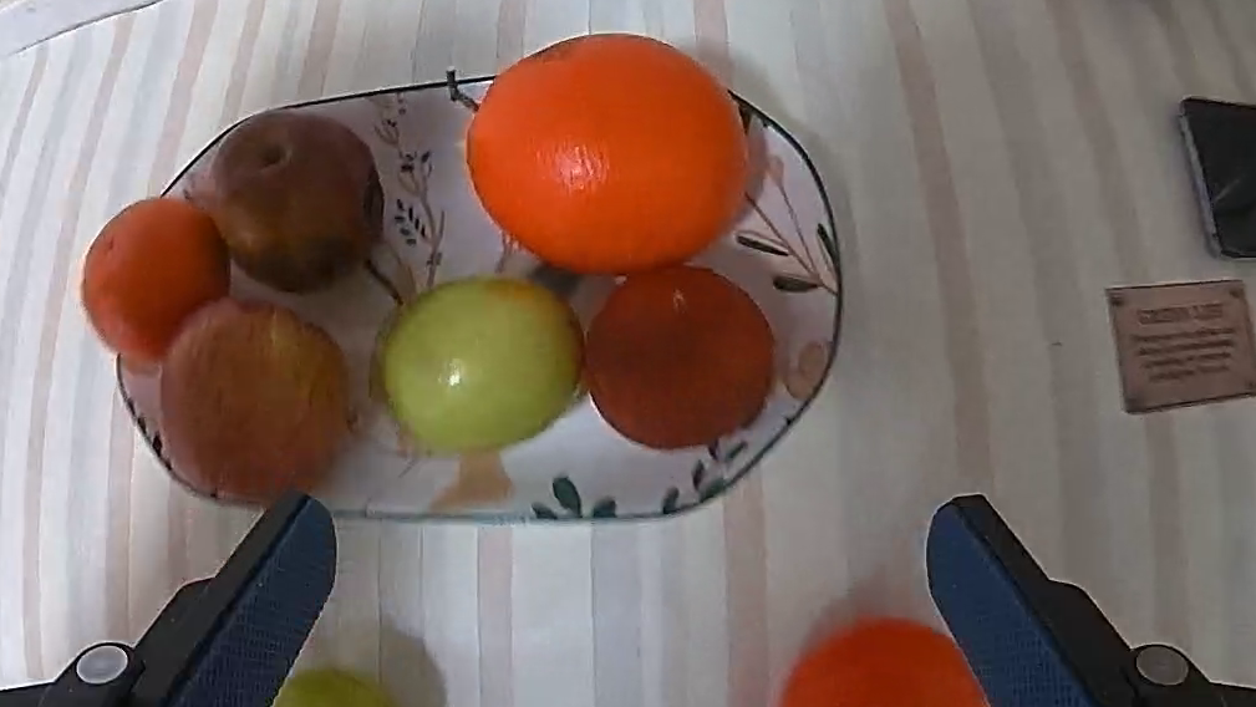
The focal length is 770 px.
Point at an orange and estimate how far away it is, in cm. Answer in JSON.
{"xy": [603, 147], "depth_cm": 20.7}
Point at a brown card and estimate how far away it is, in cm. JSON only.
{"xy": [1183, 337], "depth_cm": 24.0}
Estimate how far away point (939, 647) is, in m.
0.188
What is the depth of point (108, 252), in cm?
22.8
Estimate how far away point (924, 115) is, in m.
0.279
